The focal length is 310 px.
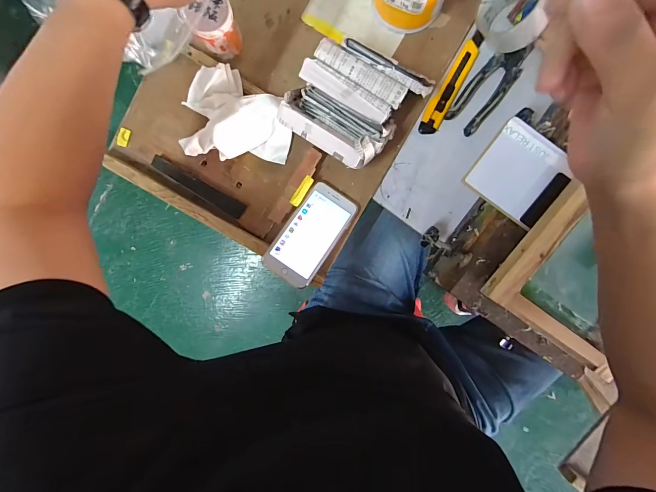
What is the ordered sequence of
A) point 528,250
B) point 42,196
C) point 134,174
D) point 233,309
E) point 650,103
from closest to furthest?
point 650,103
point 42,196
point 528,250
point 134,174
point 233,309

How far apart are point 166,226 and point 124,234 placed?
172 mm

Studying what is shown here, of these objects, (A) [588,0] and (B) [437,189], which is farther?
(B) [437,189]

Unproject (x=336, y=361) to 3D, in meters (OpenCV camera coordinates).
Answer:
(0.010, 0.136, 0.367)

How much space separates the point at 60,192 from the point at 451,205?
49.0cm

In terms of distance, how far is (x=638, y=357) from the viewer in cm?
26.1

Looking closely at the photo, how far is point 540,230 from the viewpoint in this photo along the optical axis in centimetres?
39.5

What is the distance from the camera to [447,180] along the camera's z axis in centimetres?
49.7

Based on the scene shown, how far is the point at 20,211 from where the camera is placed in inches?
9.42

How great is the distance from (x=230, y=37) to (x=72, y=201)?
31.3 cm

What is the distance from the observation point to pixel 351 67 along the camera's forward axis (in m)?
0.406

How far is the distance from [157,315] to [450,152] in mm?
1194

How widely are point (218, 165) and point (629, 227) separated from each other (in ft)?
1.568

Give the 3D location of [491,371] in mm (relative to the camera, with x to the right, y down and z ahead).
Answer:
(292, 224, 555)

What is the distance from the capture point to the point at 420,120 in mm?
486

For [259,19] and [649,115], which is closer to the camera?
[649,115]

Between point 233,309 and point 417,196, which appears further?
point 233,309

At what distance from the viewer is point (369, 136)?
0.413m

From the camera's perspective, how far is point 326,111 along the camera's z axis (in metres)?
0.417

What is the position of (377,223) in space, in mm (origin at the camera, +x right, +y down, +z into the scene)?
(94, -44, 592)

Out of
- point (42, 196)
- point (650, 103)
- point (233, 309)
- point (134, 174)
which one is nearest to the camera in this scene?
point (650, 103)

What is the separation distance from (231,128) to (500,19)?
0.433 m

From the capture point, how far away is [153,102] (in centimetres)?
47.7
